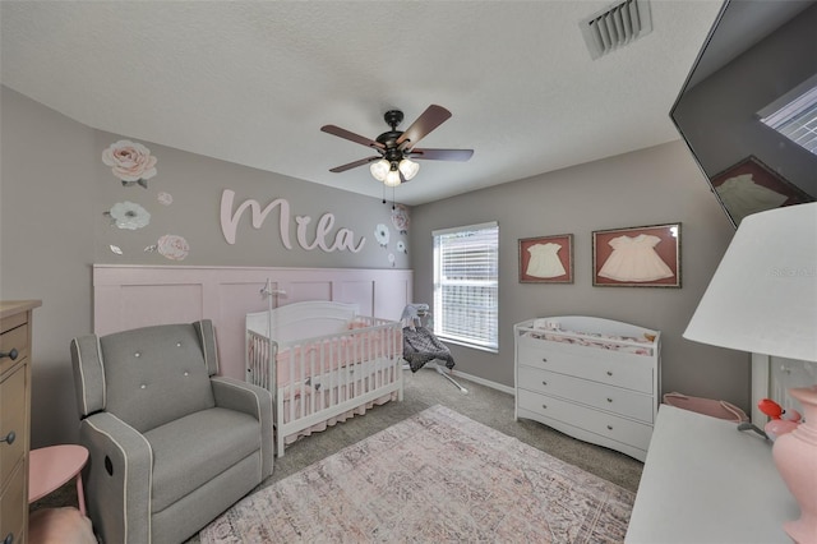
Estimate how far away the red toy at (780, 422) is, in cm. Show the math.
Edges: (758, 402), (801, 422)
Actual span: about 14.5 cm
Span in pixels = sqrt((801 - 758)^2 + (422 - 402)^2) = 47 px
Focal length: about 290 px
Depth = focal length * actual span / span in pixels = 290 * 14.5 / 47 = 89.5 cm
